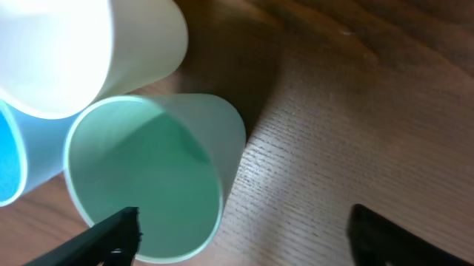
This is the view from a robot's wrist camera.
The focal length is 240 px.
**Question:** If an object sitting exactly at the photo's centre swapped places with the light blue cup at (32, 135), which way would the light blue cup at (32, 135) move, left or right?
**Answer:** right

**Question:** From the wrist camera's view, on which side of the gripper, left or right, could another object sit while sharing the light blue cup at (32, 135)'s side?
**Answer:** left

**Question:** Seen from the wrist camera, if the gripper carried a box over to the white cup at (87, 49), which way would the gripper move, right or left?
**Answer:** left

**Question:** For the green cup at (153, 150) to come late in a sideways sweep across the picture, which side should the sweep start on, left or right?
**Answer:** right

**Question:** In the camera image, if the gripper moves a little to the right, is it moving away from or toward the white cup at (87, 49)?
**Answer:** away from

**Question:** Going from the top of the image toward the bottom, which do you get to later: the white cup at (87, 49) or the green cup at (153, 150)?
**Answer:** the green cup

